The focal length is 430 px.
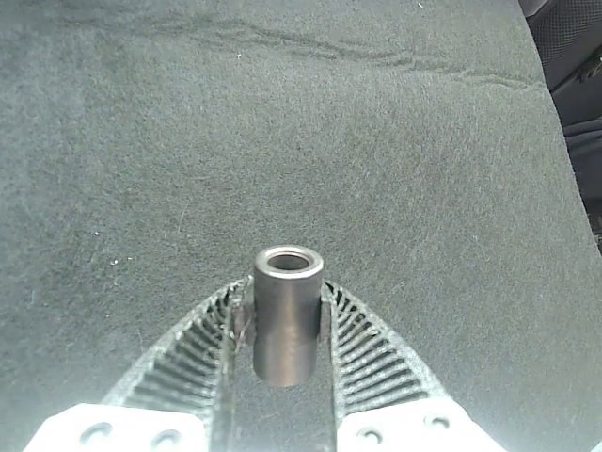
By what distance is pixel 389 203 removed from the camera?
10.81 inches

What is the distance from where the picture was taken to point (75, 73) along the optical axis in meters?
0.185

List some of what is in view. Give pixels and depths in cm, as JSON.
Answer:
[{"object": "grey sleeve", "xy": [287, 315], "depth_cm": 11.8}]

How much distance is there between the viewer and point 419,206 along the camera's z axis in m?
0.290

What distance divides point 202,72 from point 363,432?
0.194 metres

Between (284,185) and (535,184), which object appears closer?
(284,185)

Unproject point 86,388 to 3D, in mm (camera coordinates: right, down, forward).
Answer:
(-77, 61, 156)

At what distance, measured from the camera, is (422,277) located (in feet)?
0.902

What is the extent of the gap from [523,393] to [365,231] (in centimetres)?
17.3

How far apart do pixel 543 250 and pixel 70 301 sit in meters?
0.363

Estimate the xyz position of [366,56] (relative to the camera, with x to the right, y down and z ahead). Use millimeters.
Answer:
(49, -115, 301)

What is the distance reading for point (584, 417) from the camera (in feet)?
1.118

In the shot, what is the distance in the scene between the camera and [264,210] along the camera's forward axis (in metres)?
0.220

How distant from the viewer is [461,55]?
0.378 meters

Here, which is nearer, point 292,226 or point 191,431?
point 191,431

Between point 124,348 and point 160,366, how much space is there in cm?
8.7

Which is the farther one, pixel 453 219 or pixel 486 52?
pixel 486 52

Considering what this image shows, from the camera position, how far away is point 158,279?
18.1cm
